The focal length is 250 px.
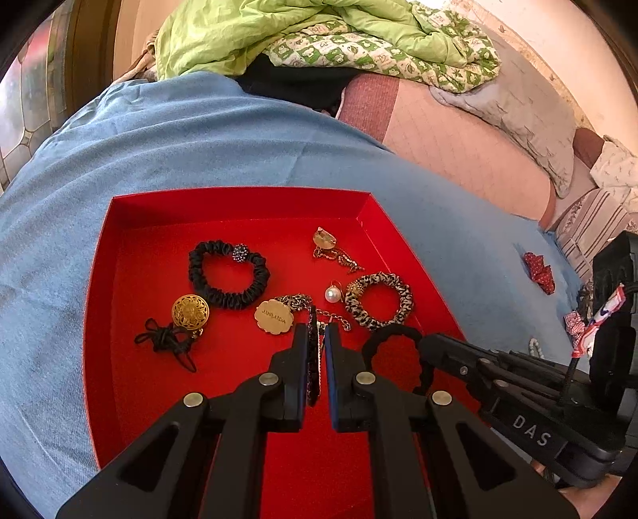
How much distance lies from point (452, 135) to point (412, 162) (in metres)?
0.14

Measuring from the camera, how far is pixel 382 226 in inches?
8.79

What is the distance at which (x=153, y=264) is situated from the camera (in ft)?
0.48

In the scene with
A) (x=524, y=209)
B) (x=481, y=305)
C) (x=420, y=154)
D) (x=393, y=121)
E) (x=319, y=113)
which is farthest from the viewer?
(x=524, y=209)

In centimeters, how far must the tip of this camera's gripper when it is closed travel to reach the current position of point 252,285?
5.6

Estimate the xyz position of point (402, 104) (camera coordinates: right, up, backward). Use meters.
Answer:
(0.186, 0.353, -0.424)

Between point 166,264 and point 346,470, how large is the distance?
18.1 centimetres

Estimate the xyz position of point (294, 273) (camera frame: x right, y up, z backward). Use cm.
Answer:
(-1.7, -0.5, -18.6)

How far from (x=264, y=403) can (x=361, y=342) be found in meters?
0.11

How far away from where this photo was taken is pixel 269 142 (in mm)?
297

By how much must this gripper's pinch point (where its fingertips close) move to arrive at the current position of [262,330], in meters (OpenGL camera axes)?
(-0.035, -0.006, -0.019)

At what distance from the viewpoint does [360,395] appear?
0.07 metres

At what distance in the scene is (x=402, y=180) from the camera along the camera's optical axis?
0.37 meters

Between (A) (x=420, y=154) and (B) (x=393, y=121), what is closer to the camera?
(B) (x=393, y=121)

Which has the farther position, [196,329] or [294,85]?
[294,85]

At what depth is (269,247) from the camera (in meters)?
0.19

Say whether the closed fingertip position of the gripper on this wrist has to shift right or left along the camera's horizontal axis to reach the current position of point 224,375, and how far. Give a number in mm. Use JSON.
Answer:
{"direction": "left", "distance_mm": 53}

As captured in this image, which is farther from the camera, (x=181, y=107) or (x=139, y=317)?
(x=181, y=107)

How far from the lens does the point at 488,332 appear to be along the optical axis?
0.711 ft

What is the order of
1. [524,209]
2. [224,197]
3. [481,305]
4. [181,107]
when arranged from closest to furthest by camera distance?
1. [224,197]
2. [481,305]
3. [181,107]
4. [524,209]

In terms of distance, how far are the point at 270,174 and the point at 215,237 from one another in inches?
4.78

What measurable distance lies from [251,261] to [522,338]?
340 mm

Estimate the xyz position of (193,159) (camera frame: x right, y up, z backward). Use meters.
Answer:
(-0.136, 0.119, -0.228)

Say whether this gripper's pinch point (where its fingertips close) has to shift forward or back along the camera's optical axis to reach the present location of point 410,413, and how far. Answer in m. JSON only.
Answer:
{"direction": "back", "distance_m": 0.066}

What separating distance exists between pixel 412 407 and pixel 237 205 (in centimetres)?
18.3

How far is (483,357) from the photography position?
0.360ft

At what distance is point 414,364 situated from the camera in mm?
169
